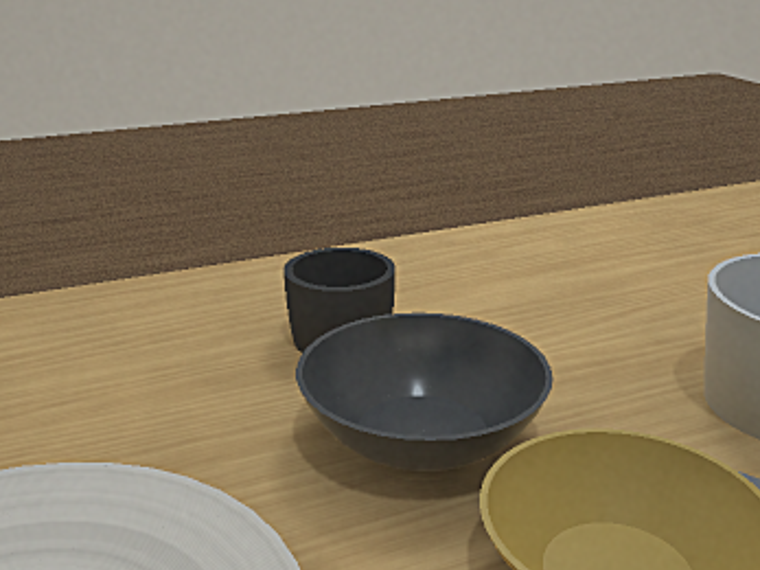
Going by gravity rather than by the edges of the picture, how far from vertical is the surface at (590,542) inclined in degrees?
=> 90
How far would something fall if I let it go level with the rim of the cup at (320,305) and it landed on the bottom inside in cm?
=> 4.3
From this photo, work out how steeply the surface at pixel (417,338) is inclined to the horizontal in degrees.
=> 62
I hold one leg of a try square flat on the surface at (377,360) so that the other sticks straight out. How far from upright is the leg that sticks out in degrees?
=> 54
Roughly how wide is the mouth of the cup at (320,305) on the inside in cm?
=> 5.4
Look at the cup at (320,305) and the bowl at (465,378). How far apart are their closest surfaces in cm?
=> 2.1
